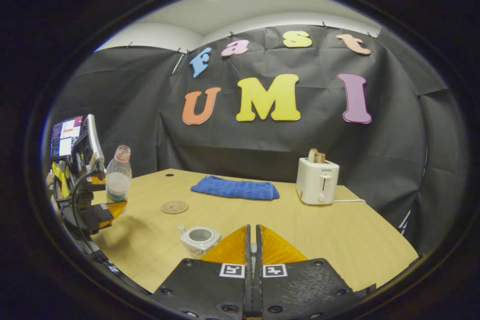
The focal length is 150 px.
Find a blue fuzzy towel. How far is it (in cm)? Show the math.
Pixel: (215, 186)
Opposite edges: (197, 183), (278, 193)
Apparent span = √((278 - 197)² + (193 - 183)²) = 82 px
Actual span ≈ 35.0 cm
Depth = focal length × actual span / apparent span = 150 × 35.0 / 82 = 64.0 cm
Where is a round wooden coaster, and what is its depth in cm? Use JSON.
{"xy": [174, 207], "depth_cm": 41.4}
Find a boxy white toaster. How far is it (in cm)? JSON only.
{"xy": [318, 174], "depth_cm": 46.6}
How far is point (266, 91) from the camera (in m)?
0.718
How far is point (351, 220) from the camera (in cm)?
35.9
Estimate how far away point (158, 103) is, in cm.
110.6
